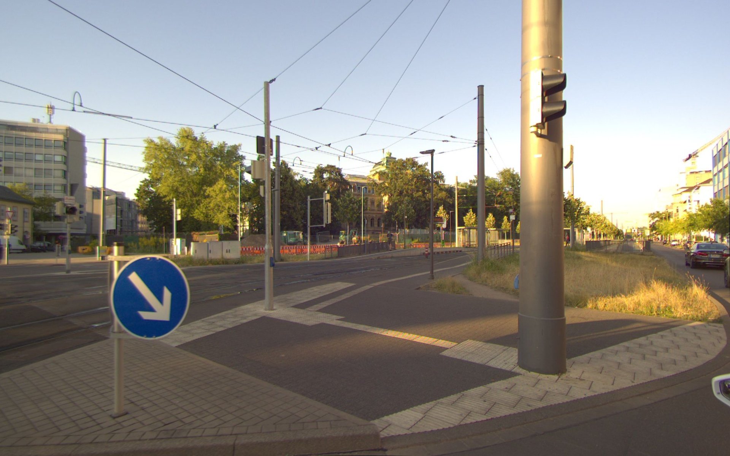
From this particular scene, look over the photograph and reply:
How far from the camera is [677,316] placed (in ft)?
22.7

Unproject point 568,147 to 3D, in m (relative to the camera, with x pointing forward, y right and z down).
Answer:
(4.30, 2.30, -0.92)

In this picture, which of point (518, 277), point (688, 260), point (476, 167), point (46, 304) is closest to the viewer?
point (518, 277)

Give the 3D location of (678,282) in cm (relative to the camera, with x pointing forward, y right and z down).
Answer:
(1143, 950, 150)

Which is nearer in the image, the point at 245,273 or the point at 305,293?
the point at 305,293

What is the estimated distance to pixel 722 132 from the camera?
5872 centimetres

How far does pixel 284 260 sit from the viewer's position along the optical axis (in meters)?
22.5

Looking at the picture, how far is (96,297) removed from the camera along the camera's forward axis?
355 inches

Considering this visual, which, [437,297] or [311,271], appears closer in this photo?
[437,297]

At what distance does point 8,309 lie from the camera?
7.51 meters

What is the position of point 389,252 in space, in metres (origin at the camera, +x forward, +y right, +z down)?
(30.71, 1.81, 1.69)

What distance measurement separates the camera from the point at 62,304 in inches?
317

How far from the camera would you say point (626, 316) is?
272 inches

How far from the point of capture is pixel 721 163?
204 feet

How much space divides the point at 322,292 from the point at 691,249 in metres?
22.3

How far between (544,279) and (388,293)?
17.9 ft

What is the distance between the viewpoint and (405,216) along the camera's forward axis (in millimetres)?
41003

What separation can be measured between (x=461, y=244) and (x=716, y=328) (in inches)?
1498

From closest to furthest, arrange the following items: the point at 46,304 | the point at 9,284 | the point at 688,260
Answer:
1. the point at 46,304
2. the point at 9,284
3. the point at 688,260

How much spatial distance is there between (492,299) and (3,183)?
325 feet

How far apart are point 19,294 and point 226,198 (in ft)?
191

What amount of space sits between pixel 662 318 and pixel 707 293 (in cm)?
484

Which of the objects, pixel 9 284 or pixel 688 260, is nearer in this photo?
pixel 9 284
